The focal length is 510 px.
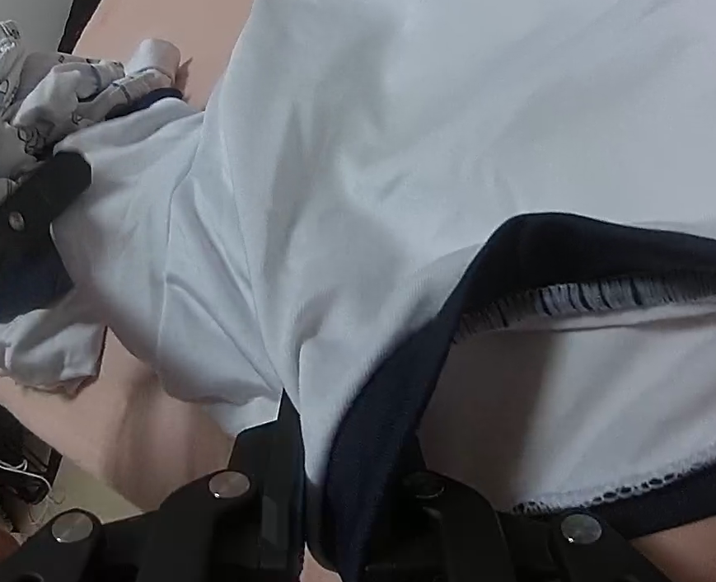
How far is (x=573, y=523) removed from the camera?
0.076 metres

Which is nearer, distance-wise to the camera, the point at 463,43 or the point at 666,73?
the point at 666,73

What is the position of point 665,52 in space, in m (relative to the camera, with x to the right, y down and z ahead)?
(0.078, -0.057, 0.101)

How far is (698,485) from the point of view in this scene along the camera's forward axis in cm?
7.7

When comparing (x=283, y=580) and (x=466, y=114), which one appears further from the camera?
(x=466, y=114)

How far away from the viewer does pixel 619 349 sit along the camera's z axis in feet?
0.314

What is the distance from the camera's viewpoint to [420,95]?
0.152 meters

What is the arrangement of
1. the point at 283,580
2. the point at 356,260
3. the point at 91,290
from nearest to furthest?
the point at 283,580 → the point at 356,260 → the point at 91,290

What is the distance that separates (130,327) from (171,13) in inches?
15.77

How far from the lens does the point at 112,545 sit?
0.236 feet

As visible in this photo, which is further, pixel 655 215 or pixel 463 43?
pixel 463 43

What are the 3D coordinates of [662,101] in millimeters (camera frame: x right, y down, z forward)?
(73, -43, 100)

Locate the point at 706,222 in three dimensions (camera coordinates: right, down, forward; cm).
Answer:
(7.3, -1.2, 8.8)

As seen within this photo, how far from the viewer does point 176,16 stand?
414mm

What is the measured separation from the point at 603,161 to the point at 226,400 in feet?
0.432

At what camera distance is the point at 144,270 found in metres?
0.173

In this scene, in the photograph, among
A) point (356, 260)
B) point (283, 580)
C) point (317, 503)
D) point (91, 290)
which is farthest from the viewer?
point (91, 290)

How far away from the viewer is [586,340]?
0.331 ft

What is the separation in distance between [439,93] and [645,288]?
0.290ft

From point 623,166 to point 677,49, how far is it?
0.036m

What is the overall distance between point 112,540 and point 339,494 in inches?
1.66

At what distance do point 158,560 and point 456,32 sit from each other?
0.535 ft

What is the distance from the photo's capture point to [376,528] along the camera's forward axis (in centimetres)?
8.0
